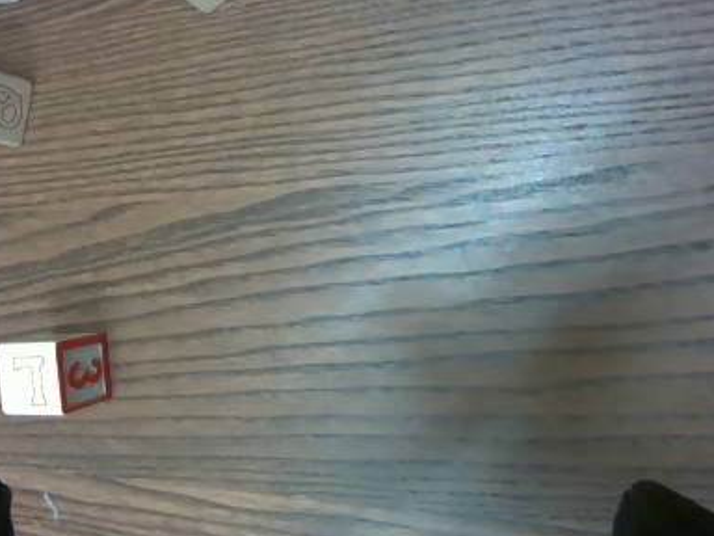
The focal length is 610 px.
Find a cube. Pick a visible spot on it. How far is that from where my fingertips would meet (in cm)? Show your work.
Where the fingertips would meet: pixel (328, 509), depth ≈ 9.5 cm
Cube: pixel (56, 373), depth ≈ 23.4 cm
Ahead = object depth - fingertip depth = 23.4 - 9.5 = 13.9 cm
Right of the fingertips ≈ -10.6 cm
Down from the fingertips ≈ -0.2 cm
Straight-line distance = sqrt(ahead^2 + right^2 + down^2) = sqrt(13.9^2 + (-10.6)^2 + (-0.2)^2) = 17.5 cm
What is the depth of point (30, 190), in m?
0.271
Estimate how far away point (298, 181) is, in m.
0.230
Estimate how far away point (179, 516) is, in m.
0.256
